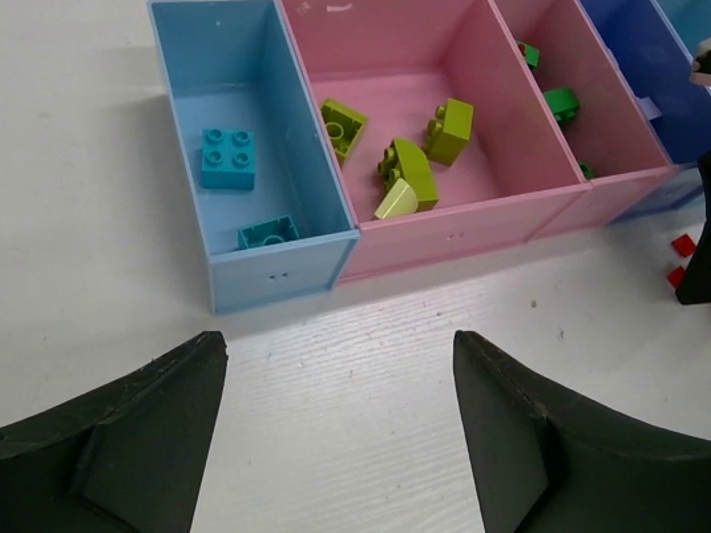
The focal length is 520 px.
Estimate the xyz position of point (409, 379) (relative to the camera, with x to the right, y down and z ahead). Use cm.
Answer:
(3.3, 6.8, 30.9)

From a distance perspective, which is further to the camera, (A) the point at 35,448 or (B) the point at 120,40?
(B) the point at 120,40

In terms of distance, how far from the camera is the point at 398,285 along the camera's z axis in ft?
1.098

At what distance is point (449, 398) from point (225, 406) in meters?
0.131

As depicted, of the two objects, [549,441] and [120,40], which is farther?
[120,40]

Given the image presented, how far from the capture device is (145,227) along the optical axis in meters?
0.312

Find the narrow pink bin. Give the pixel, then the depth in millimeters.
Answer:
(618, 145), 368 millimeters

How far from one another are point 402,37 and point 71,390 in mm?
311

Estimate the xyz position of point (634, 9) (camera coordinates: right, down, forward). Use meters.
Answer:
(0.223, -0.205, 0.420)

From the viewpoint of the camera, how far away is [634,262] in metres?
0.387

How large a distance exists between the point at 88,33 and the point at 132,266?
0.180m

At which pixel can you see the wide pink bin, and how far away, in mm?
(459, 231), 305 mm

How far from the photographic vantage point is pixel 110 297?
0.951ft

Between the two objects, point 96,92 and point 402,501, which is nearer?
point 402,501

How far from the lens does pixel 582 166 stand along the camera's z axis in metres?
0.388

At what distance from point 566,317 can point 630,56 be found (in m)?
0.236

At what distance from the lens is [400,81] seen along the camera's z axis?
404 millimetres

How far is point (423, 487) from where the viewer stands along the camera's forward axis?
28.5 centimetres

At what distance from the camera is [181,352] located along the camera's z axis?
0.123m
